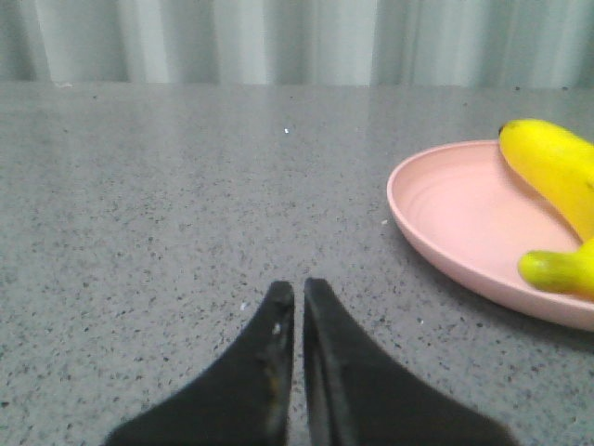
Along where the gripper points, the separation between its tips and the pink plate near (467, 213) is 0.185 m.
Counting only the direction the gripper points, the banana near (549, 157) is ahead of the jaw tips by 0.178 m.
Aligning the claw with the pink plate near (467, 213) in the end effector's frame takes 0.116 m right and 0.041 m down.
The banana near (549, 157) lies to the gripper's right.
